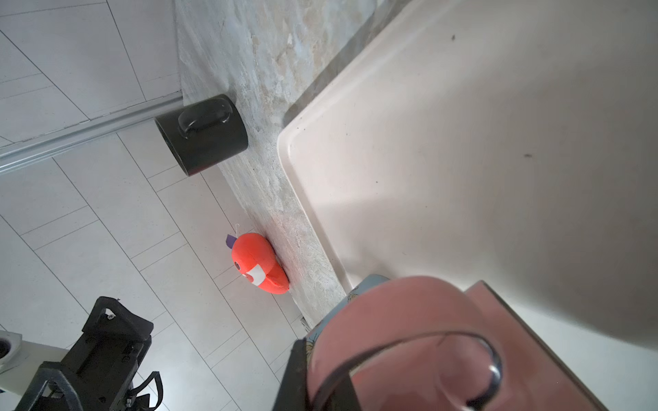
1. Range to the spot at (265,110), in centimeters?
about 26.6 centimeters
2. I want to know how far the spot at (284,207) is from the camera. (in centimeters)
about 37.6 centimeters
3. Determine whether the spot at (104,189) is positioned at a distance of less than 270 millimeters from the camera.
no
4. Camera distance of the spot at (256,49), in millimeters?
about 220 millimeters
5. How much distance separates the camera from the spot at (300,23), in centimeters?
about 16.2 centimeters
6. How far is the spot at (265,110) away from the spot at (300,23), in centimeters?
about 11.6 centimeters
